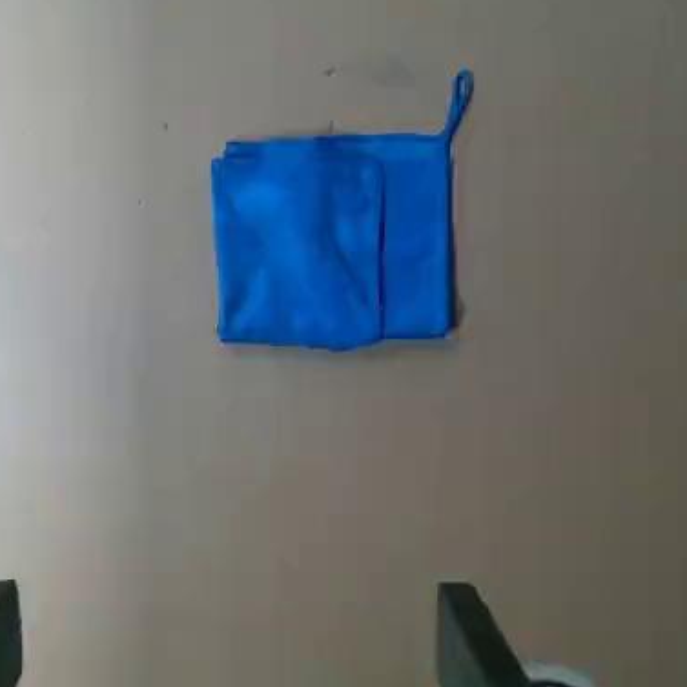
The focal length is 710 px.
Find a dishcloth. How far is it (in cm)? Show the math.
Position in the image: (338, 241)
Edge pixels: (211, 215), (452, 208)
Size in the image = sqrt((452 - 211)^2 + (215 - 208)^2) = 241 px
Real size: about 17.2 cm
Distance = focal length * real size / size in the image = 710 * 17.2 / 241 = 50.7 cm
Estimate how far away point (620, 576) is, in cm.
55.5
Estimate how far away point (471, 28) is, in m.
0.481
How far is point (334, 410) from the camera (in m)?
0.540
